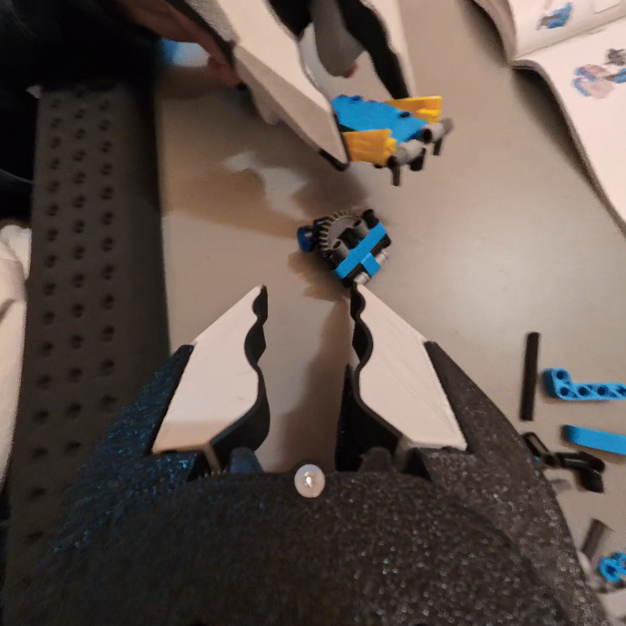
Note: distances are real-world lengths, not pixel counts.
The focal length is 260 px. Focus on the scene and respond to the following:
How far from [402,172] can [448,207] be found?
0.039m

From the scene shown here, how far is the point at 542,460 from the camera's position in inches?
5.01

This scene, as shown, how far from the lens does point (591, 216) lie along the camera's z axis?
154 mm

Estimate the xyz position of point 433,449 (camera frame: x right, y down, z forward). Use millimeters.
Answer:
(28, 32, 61)

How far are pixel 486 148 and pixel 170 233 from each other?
0.231 meters

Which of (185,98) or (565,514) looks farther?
(185,98)

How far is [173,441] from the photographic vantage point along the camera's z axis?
6.2 centimetres

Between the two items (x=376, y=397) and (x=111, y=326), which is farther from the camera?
(x=111, y=326)

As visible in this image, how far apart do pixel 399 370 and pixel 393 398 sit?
0.011m

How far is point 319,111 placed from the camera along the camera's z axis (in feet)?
0.389

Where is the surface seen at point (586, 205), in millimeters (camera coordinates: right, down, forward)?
(163, -64, 156)

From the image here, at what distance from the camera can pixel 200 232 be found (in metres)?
0.197

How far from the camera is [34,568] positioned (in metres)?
0.141

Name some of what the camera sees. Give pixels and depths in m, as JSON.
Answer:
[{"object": "perforated grey strip", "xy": [95, 271], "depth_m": 0.179}, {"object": "small black-and-blue gear assembly", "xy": [343, 247], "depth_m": 0.143}]

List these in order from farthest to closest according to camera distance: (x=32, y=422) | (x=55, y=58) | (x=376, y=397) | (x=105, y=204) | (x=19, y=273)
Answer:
(x=19, y=273)
(x=55, y=58)
(x=105, y=204)
(x=32, y=422)
(x=376, y=397)

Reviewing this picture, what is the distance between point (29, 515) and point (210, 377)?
0.577ft

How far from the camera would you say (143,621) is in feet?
0.119

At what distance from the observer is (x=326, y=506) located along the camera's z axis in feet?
0.157
